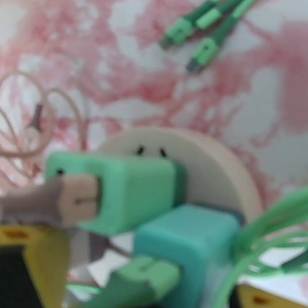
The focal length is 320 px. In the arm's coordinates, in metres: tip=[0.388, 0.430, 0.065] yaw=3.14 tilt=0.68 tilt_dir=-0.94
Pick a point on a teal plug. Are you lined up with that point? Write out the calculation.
Teal plug: at (185, 253)
Spot straight below the gripper: (197, 303)
Error right in the image ≈ -0.002 m
Error up in the image ≈ 0.017 m
Image right, in the arm's axes = (cos(yaw), sin(yaw)) = (cos(3.14), sin(3.14)) = (-1.000, 0.002)
Image up, in the arm's axes = (-sin(yaw), cos(yaw)) = (-0.002, -1.000)
Move = error right × image right + error up × image up = -0.002 × (-1.000, 0.002) + 0.017 × (-0.002, -1.000) = (0.002, -0.017) m
New position = tip + move = (0.388, 0.430) + (0.002, -0.017) = (0.390, 0.413) m
Length of the move = √(0.002² + (-0.017)²) = 0.017 m
Lined up (within 0.02 m)? 0.017 < 0.02, so yes
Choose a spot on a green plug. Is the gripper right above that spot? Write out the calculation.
Green plug: at (119, 193)
Spot straight below the gripper: (197, 303)
Error right in the image ≈ -0.029 m
Error up in the image ≈ 0.034 m
Image right, in the arm's axes = (cos(yaw), sin(yaw)) = (cos(3.14), sin(3.14)) = (-1.000, 0.002)
Image up, in the arm's axes = (-sin(yaw), cos(yaw)) = (-0.002, -1.000)
Move = error right × image right + error up × image up = -0.029 × (-1.000, 0.002) + 0.034 × (-0.002, -1.000) = (0.029, -0.034) m
New position = tip + move = (0.388, 0.430) + (0.029, -0.034) = (0.417, 0.396) m
Length of the move = √(0.029² + (-0.034)²) = 0.045 m
Lined up (within 0.02 m)? 0.045 ≥ 0.02, so no
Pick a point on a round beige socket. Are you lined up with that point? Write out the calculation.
Round beige socket: at (210, 155)
Spot straight below the gripper: (197, 303)
Error right in the image ≈ -0.011 m (as if seen from straight overhead; perspective puts the point's pixel right of the landing spot)
Error up in the image ≈ 0.048 m
Image right, in the arm's axes = (cos(yaw), sin(yaw)) = (cos(3.14), sin(3.14)) = (-1.000, 0.002)
Image up, in the arm's axes = (-sin(yaw), cos(yaw)) = (-0.002, -1.000)
Move = error right × image right + error up × image up = -0.011 × (-1.000, 0.002) + 0.048 × (-0.002, -1.000) = (0.011, -0.048) m
New position = tip + move = (0.388, 0.430) + (0.011, -0.048) = (0.399, 0.382) m
Length of the move = √(0.011² + (-0.048)²) = 0.049 m
Lined up (within 0.02 m)? 0.049 ≥ 0.02, so no
